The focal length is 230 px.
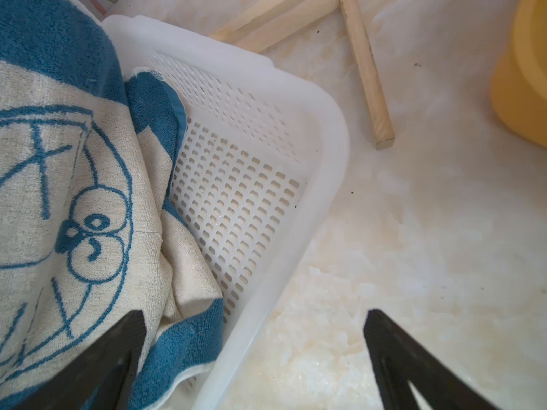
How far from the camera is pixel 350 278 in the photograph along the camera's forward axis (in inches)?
7.98

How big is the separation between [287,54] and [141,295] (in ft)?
0.83

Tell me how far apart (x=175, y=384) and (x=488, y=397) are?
0.21 m

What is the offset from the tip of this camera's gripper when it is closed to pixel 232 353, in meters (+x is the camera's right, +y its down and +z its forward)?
(-0.016, 0.031, 0.035)

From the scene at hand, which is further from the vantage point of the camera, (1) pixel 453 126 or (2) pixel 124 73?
(2) pixel 124 73

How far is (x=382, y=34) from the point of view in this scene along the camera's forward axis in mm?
201

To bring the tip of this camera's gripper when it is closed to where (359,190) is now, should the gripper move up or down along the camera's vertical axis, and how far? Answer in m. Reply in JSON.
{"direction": "up", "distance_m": 0.059}

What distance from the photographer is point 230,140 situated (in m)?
0.25

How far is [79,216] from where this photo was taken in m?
0.17

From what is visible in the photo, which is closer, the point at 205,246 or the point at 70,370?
the point at 70,370

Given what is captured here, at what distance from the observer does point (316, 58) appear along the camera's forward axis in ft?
0.72

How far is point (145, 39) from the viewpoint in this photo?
16.9cm

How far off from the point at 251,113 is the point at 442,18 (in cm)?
16.4

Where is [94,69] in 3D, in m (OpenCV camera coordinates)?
(-0.130, -0.091, 0.151)

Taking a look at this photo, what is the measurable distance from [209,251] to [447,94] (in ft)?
0.82

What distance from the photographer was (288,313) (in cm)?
22.3

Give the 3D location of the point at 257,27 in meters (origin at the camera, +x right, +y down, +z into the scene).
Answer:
(-0.016, -0.157, 0.212)

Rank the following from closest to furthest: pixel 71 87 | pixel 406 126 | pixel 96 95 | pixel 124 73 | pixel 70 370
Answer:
pixel 70 370 < pixel 71 87 < pixel 96 95 < pixel 406 126 < pixel 124 73

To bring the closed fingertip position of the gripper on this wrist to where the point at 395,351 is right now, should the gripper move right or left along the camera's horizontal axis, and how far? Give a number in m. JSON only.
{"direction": "right", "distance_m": 0.048}

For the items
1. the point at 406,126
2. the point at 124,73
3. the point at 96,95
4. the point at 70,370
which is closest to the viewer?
the point at 70,370

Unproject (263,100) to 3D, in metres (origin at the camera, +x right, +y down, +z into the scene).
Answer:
(-0.007, -0.061, 0.141)

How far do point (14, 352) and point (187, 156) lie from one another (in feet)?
0.69

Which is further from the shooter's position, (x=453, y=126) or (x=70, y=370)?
(x=453, y=126)

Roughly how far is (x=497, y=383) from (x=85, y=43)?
34.7 centimetres

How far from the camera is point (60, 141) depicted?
5.48 inches

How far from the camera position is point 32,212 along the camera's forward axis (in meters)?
0.13

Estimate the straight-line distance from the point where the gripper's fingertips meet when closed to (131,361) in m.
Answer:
0.05
